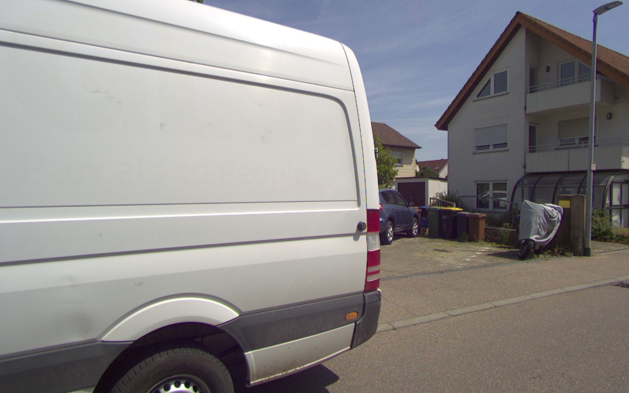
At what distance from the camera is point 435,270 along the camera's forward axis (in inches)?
299

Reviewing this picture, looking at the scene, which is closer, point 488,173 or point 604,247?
point 604,247

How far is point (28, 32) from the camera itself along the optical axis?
1.73 metres

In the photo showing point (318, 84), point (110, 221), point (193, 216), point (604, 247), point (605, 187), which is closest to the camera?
point (110, 221)

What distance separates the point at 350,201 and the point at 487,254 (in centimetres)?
825

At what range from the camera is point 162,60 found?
6.71ft

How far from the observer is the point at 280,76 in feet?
8.05

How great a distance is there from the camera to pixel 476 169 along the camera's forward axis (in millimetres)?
20922

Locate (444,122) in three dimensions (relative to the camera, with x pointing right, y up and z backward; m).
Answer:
(7.49, 4.12, -22.58)

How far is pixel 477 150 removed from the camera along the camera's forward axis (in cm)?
2084

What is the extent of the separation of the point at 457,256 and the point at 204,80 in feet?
27.7

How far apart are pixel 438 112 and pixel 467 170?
365 centimetres

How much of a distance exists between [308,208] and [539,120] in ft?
67.7

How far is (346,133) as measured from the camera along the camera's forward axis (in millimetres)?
2711

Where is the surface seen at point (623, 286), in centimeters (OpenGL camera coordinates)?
(540, -152, -695)

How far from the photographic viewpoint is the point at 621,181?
1660cm

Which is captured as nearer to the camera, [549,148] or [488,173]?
[549,148]

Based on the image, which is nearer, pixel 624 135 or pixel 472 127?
pixel 624 135

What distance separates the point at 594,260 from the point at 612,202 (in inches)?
336

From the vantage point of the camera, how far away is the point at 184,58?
213 centimetres

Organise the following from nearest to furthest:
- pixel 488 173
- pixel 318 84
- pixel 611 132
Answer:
pixel 318 84 → pixel 611 132 → pixel 488 173

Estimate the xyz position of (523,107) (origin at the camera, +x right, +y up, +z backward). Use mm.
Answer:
(9971, 4097, -18753)

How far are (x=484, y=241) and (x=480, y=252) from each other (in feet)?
7.70
